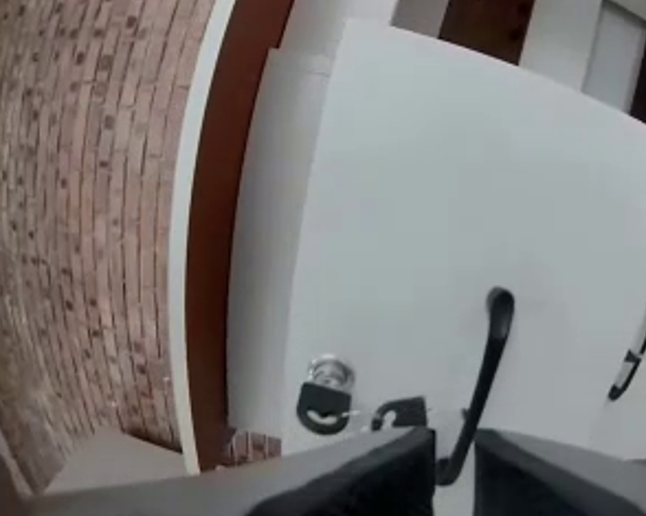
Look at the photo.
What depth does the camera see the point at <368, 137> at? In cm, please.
13.0 cm.

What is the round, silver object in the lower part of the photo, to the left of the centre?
It is a lock with a black-headed key inserted in it.

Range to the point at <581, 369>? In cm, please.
13.1 cm.

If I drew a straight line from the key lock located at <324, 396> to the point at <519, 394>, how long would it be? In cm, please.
9.7 cm.

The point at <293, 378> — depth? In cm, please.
15.9 cm.

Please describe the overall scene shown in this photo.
The photo shows a large white panel with a black handle and a silver lock, from which black-headed keys hang. A reddish-brown strip with a white edge runs along its left side, beyond which is a brick-patterned surface. The two dark fingers of a gripper reach in from the bottom edge.

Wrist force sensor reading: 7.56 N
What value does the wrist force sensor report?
The wrist force sensor reports 7.56 N.

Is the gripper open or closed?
The gripper is open, with a gap visible between its two dark fingers.

